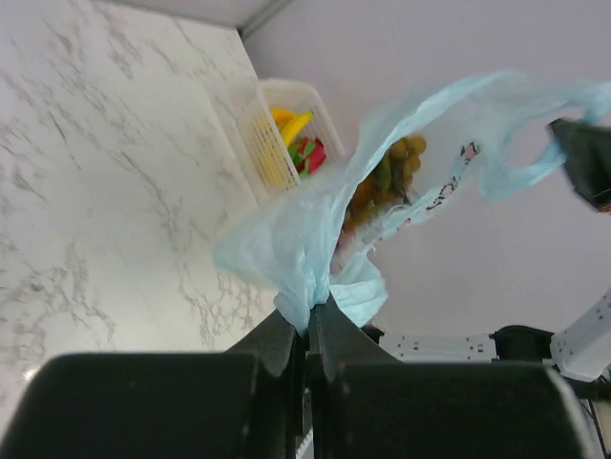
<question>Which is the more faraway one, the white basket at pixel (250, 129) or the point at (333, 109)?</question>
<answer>The point at (333, 109), by depth.</answer>
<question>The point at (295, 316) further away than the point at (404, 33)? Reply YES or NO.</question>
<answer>NO</answer>
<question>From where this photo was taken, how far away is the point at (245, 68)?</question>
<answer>About 88.3 centimetres from the camera.</answer>
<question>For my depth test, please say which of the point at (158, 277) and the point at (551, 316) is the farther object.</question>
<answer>I think the point at (551, 316).</answer>
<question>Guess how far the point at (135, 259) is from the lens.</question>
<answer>Close to 52.5 centimetres.</answer>
